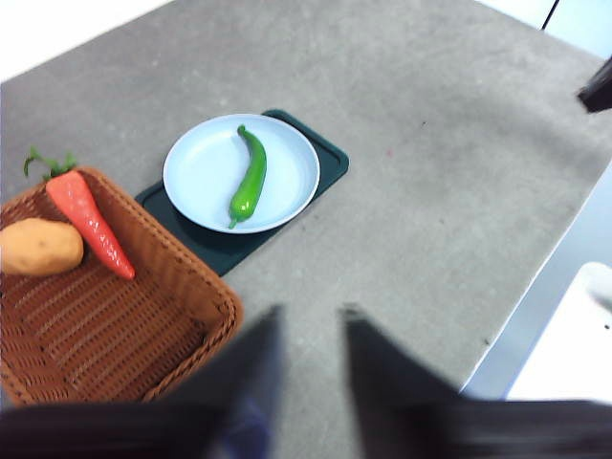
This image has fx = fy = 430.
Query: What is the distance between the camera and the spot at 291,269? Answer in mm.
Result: Somewhere near 520 mm.
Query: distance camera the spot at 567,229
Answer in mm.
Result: About 571 mm.
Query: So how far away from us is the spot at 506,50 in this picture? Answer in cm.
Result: About 79.0 cm from the camera.
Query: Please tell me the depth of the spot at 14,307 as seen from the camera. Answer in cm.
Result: About 46.6 cm.
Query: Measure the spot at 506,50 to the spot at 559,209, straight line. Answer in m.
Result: About 0.359 m, straight-line.
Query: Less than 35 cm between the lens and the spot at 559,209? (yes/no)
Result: no
